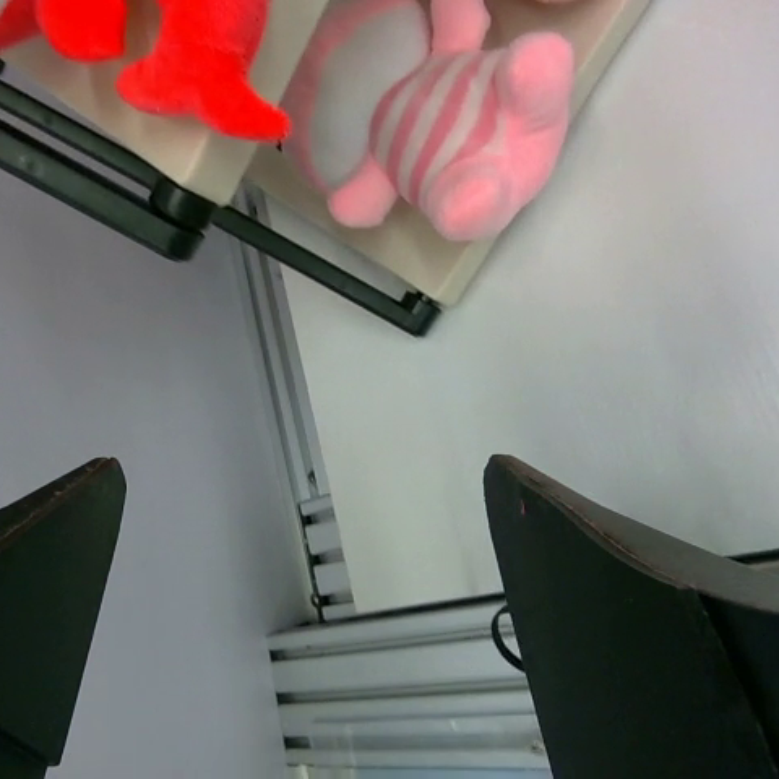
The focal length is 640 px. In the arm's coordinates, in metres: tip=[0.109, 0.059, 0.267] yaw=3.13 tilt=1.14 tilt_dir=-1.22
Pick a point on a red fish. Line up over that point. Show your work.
Red fish: pixel (184, 65)
Where the gripper would land: (589, 476)
Offset right in the image ≈ -0.041 m
Offset up in the image ≈ 0.121 m
Image right, in the arm's axes = (cos(yaw), sin(yaw)) = (cos(3.13), sin(3.13)) = (-1.000, 0.012)
Image up, in the arm's axes = (-sin(yaw), cos(yaw)) = (-0.012, -1.000)
Move = offset right * image right + offset up * image up = -0.041 * (-1.000, 0.012) + 0.121 * (-0.012, -1.000) = (0.040, -0.121) m
Goal = tip + move = (0.109, 0.059) + (0.040, -0.121) = (0.149, -0.062) m
Distance to move = sqrt(0.040^2 + (-0.121)^2) = 0.127 m
Lined up before the move (within 0.02 m)? 0.127 >= 0.02, so no
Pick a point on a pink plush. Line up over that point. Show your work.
Pink plush: pixel (443, 138)
Where the gripper would land: (589, 476)
Offset right in the image ≈ -0.032 m
Offset up in the image ≈ 0.164 m
Image right, in the arm's axes = (cos(yaw), sin(yaw)) = (cos(3.13), sin(3.13)) = (-1.000, 0.012)
Image up, in the arm's axes = (-sin(yaw), cos(yaw)) = (-0.012, -1.000)
Move = offset right * image right + offset up * image up = -0.032 * (-1.000, 0.012) + 0.164 * (-0.012, -1.000) = (0.030, -0.164) m
Goal = tip + move = (0.109, 0.059) + (0.030, -0.164) = (0.139, -0.105) m
Distance to move = sqrt(0.030^2 + (-0.164)^2) = 0.167 m
Lined up before the move (within 0.02 m)? 0.167 >= 0.02, so no
